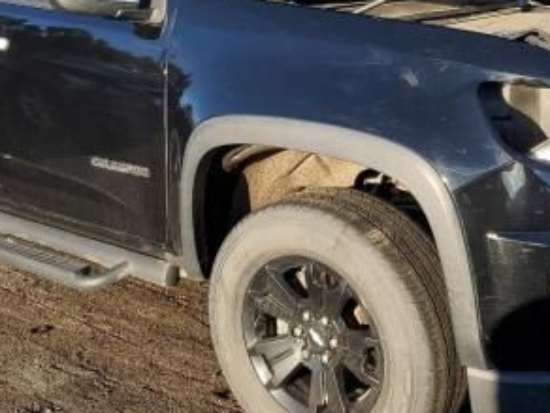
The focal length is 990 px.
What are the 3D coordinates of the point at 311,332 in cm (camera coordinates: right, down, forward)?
(11, 38, 309)

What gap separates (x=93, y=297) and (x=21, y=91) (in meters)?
1.21

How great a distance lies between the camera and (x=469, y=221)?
2.65m

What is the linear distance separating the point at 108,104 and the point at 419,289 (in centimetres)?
134

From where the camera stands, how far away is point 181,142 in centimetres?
326

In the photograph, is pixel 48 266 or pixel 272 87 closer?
pixel 272 87

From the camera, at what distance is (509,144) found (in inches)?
106

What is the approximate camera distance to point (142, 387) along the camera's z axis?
3717mm

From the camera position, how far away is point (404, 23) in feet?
9.37

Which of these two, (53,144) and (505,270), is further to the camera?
(53,144)

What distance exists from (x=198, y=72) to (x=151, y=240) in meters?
0.67

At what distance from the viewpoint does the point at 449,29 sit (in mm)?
2810

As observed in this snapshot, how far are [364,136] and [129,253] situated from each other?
1.19 meters

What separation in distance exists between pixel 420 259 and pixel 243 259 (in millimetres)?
589

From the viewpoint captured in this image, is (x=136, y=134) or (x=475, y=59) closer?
(x=475, y=59)

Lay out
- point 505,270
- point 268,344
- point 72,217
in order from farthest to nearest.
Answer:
point 72,217 → point 268,344 → point 505,270

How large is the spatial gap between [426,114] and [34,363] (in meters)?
2.01

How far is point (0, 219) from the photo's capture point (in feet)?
13.5

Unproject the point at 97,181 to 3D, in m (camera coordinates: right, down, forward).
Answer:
(-0.65, -0.09, 3.61)

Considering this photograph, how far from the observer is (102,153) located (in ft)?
11.6

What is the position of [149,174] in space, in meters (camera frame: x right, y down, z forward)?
(-0.43, -0.11, 3.42)

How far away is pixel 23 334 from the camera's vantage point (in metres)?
4.20

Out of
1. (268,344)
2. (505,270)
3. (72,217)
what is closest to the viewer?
(505,270)
